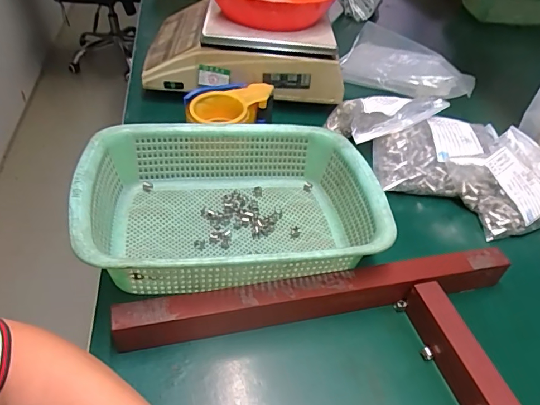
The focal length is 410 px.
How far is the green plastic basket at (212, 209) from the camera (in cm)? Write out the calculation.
Opposite edges: (67, 211), (392, 211)
Physical size ≈ 34.5 cm
Size in pixels = 392 - 67 = 325 px
Depth = focal length * physical size / size in pixels = 410 * 34.5 / 325 = 43.5 cm
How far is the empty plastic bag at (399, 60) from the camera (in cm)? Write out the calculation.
Opposite edges: (353, 44), (470, 95)
Physical size ≈ 24.7 cm
Size in pixels = sqrt((470 - 353)^2 + (95 - 44)^2) = 128 px
Depth = focal length * physical size / size in pixels = 410 * 24.7 / 128 = 79.1 cm
